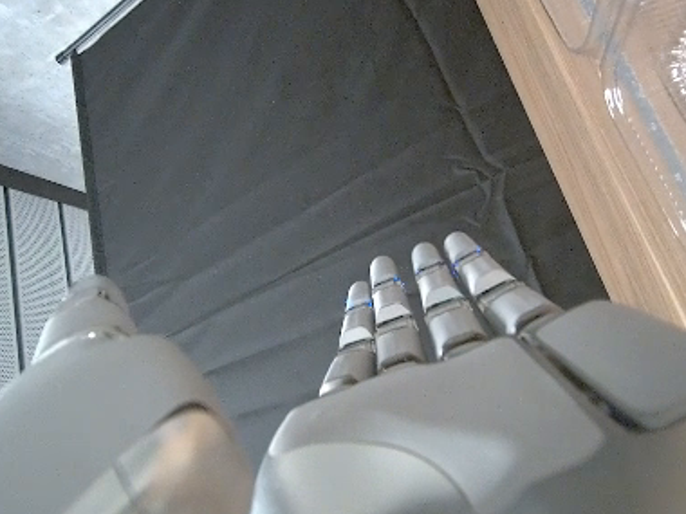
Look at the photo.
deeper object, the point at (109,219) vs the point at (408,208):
The point at (109,219)
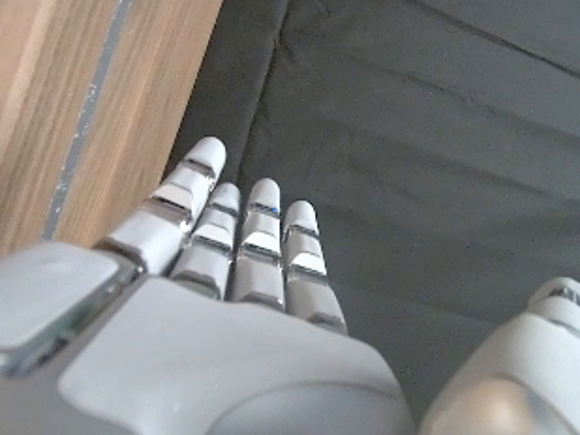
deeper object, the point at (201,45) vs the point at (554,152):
The point at (554,152)
